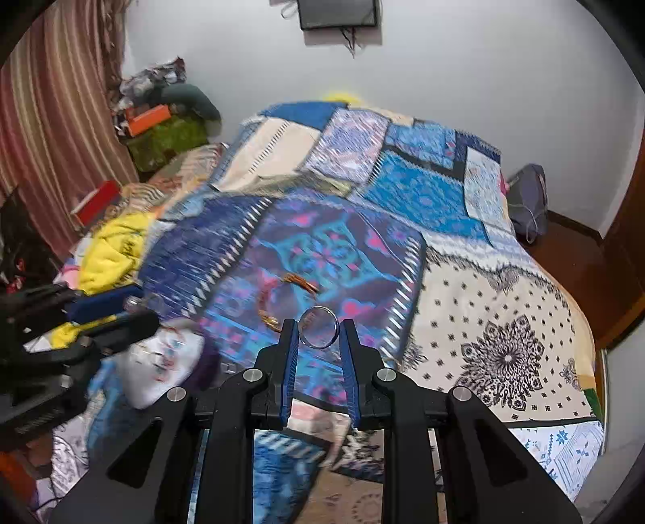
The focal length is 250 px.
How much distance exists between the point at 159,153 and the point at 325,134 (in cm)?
125.2

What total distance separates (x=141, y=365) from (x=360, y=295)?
22.1 cm

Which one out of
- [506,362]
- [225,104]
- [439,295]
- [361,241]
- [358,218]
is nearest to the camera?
[506,362]

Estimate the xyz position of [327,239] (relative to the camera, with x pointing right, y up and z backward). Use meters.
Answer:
(0.015, 0.030, -0.278)

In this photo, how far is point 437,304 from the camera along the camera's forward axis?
8.90 inches

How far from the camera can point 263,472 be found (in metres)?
0.138

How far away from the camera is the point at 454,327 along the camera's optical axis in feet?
0.697

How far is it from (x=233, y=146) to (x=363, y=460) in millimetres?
687

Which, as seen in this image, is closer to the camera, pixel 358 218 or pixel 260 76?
pixel 358 218

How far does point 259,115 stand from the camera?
2.063 feet

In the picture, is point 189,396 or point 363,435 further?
point 363,435

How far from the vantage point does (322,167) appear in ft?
1.769

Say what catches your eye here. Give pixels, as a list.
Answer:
- plain silver ring (319, 333)

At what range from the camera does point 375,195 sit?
43.1cm

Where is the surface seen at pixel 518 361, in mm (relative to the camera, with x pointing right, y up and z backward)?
(180, -84, -152)

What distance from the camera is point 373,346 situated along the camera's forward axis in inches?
8.66

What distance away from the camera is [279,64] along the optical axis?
3.546 feet

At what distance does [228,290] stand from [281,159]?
0.424m
